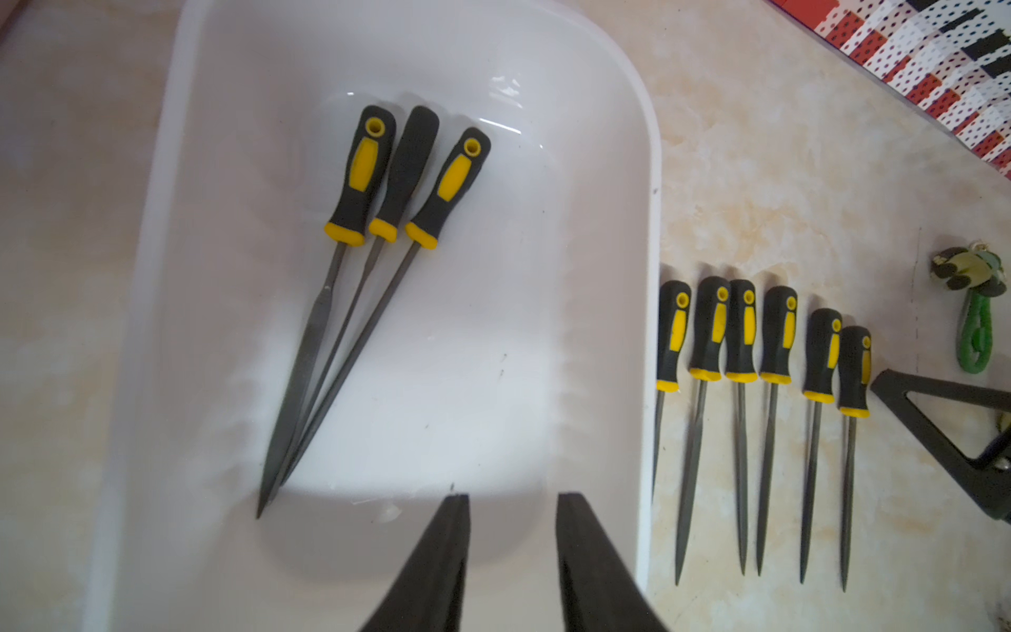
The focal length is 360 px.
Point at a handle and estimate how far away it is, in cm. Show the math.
Position in the image: (377, 124)
Endpoints: (342, 242), (382, 108)
Size in pixels = sqrt((382 - 342)**2 + (242 - 108)**2) = 140 px
Physical size ~ 6.2 cm
Depth = focal length * physical size / size in pixels = 360 * 6.2 / 140 = 15.9 cm
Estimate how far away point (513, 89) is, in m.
0.17
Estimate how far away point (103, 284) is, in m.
0.14
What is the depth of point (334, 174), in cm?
17.1
